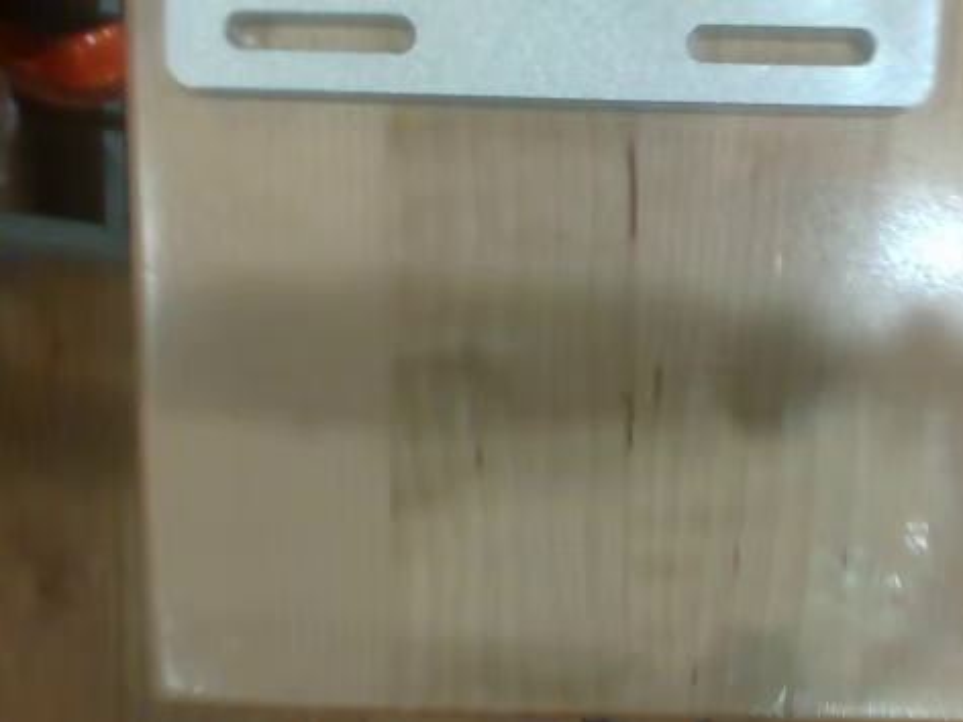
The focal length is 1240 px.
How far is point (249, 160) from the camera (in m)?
0.216
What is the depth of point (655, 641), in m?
0.231
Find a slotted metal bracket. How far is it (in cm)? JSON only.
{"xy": [551, 49], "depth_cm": 20.9}
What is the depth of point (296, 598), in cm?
23.0
